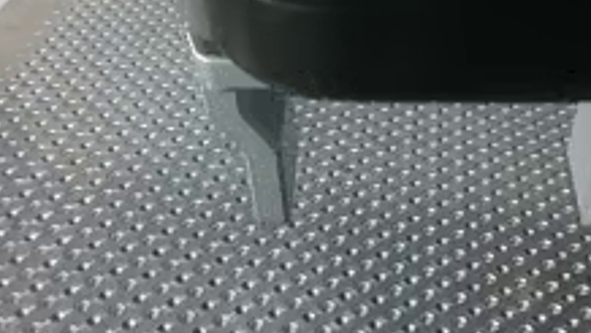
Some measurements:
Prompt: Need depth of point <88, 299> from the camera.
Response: It's about 0.496 meters away.

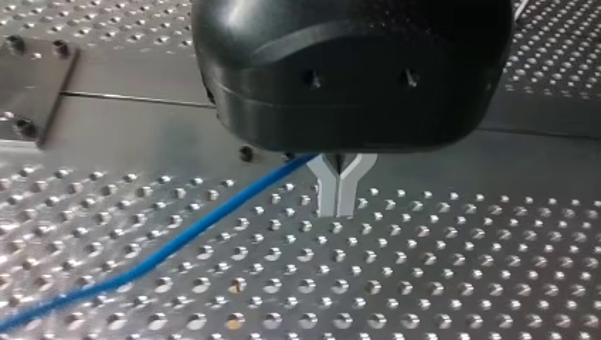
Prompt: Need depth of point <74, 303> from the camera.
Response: It's about 0.223 meters away.

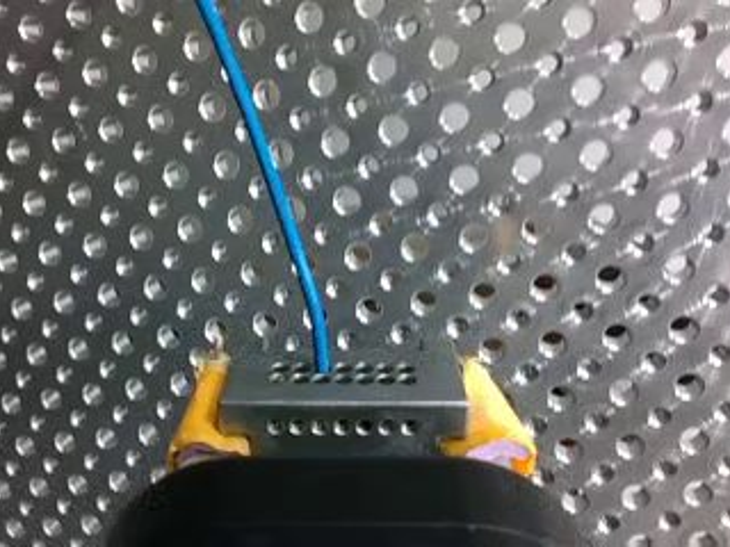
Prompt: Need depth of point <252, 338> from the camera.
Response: It's about 0.255 meters away.

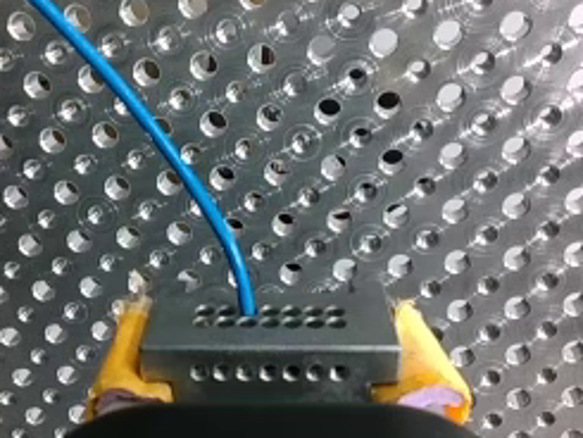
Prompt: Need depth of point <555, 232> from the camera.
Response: It's about 0.254 meters away.

